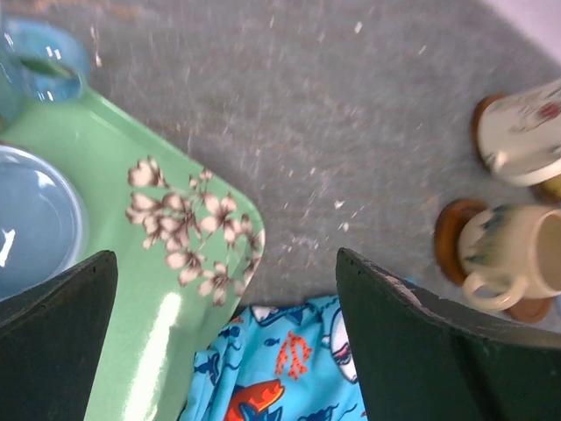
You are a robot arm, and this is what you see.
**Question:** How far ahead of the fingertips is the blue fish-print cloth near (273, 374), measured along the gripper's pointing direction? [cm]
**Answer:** 1.7 cm

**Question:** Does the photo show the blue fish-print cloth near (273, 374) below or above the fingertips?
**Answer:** Below

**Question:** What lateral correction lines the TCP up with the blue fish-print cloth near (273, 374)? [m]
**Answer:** 0.040 m right

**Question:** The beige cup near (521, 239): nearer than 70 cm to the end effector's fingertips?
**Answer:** Yes

